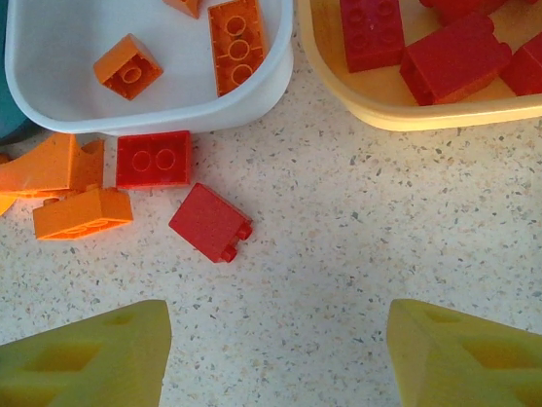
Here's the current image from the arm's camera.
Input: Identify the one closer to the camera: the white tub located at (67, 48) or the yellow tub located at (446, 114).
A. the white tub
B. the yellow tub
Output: B
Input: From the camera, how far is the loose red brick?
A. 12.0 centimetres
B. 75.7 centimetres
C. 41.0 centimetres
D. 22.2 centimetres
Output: D
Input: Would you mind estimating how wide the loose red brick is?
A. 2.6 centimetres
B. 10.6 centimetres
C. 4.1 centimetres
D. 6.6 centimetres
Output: C
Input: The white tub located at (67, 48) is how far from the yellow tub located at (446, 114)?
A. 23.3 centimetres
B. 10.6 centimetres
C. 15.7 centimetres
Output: A
